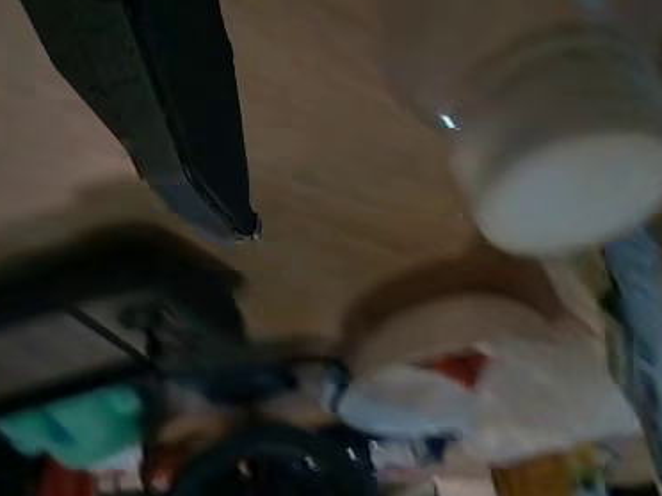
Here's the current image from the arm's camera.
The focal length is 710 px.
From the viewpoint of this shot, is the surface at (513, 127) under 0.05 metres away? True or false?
False.
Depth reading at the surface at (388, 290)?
0.405 metres.
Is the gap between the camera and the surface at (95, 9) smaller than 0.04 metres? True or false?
False.
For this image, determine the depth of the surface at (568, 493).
0.471 metres.
